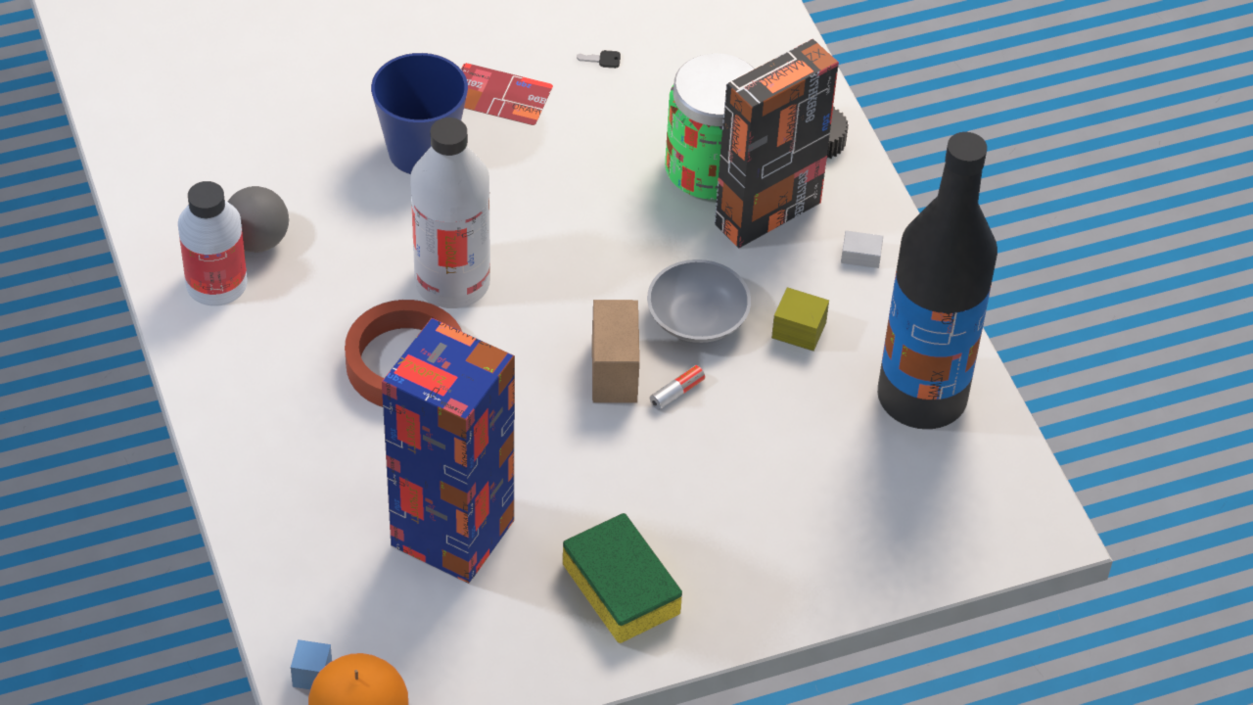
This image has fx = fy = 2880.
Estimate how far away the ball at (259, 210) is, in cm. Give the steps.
Real size ≈ 5.5 cm
Edges: (251, 186), (272, 247)
Apparent size = √((272 - 251)² + (247 - 186)²) = 65 px
Depth = focal length × real size / apparent size = 2880 × 5.5 / 65 = 243.7 cm
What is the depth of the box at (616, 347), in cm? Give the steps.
Real size ≈ 8.5 cm
Edges: (616, 300), (616, 402)
Apparent size = 402 - 300 = 102 px
Depth = focal length × real size / apparent size = 2880 × 8.5 / 102 = 240.0 cm
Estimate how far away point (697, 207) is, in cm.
252.3
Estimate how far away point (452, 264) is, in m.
2.398
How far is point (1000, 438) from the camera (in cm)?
237.4
